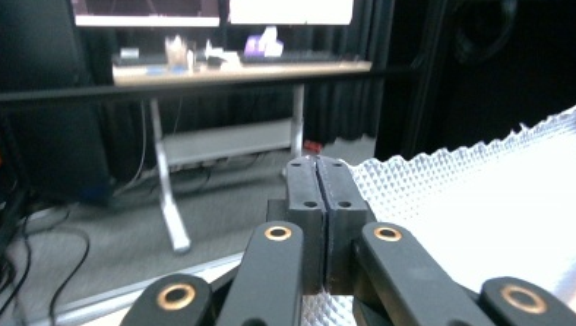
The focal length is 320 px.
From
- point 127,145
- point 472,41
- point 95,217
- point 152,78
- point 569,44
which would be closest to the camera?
point 152,78

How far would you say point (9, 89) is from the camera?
125.2cm

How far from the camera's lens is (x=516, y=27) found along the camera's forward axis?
3.753ft

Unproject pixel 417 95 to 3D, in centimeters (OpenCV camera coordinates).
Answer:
(54.8, -28.5, 135.4)

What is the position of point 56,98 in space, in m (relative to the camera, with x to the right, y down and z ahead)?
(-0.558, -0.155, 0.743)

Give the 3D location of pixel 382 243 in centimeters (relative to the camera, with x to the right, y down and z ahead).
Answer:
(2.0, 1.7, 6.7)

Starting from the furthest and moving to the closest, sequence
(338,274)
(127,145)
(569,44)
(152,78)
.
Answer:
(127,145) → (569,44) → (152,78) → (338,274)

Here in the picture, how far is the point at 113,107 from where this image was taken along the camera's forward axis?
157.7 centimetres

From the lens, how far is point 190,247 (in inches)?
52.55

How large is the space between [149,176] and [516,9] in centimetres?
184.1

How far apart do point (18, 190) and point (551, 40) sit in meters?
2.27

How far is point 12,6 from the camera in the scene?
3.568 feet

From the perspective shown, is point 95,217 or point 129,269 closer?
point 129,269

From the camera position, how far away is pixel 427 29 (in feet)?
4.14

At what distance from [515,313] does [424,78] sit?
1.41 meters

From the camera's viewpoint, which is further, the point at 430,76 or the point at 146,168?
the point at 146,168

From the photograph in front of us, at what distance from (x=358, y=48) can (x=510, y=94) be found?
1239mm

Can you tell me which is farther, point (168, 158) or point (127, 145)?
point (127, 145)

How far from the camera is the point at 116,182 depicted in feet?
5.63

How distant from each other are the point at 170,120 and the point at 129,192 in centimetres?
45.2

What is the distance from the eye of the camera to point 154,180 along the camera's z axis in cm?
180.0

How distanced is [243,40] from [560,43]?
4.015 ft

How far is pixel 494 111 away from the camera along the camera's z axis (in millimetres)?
1242
